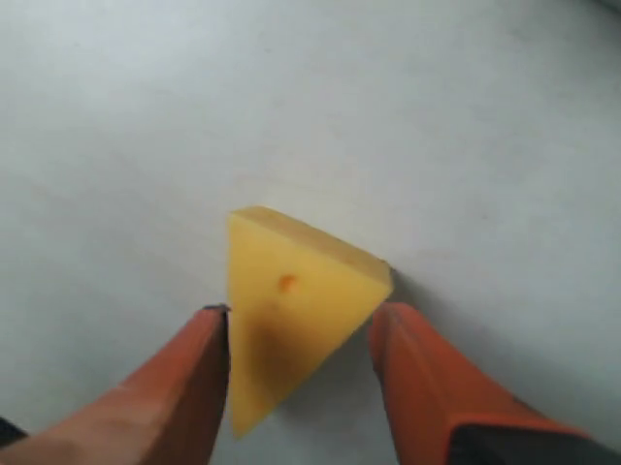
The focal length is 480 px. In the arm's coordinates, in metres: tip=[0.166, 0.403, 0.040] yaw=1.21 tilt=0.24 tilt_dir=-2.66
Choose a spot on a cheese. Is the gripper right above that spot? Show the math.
Cheese: pixel (292, 292)
Going straight down, the gripper lands at: (317, 312)
Error right in the picture ≈ -0.007 m
Error up in the picture ≈ 0.005 m
Picture right, in the arm's axes = (cos(yaw), sin(yaw)) = (cos(1.21), sin(1.21)) = (0.353, 0.936)
Picture up, in the arm's axes = (-sin(yaw), cos(yaw)) = (-0.936, 0.353)
Move = error right * picture right + error up * picture up = -0.007 * (0.353, 0.936) + 0.005 * (-0.936, 0.353) = (-0.007, -0.005) m
Goal = tip + move = (0.166, 0.403) + (-0.007, -0.005) = (0.159, 0.398) m
Length of the move = sqrt((-0.007)^2 + (-0.005)^2) = 0.009 m
Lined up (within 0.02 m)? 0.009 < 0.02, so yes
